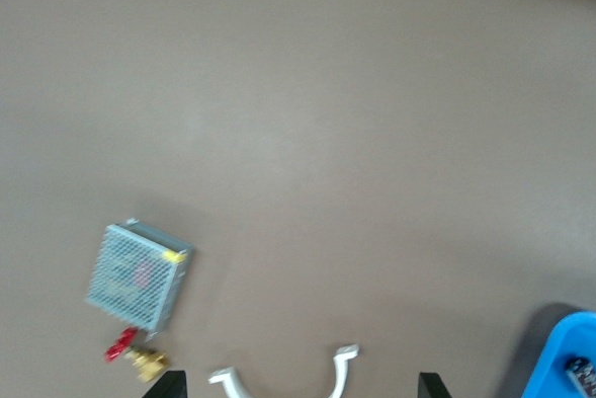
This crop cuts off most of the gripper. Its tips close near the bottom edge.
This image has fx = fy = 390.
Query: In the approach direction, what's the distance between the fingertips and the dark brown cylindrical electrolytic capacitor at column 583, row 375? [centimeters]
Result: 27.8
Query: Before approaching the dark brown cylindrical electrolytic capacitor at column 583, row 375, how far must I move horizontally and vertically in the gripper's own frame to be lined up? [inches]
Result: 12.1 right and 4.5 down
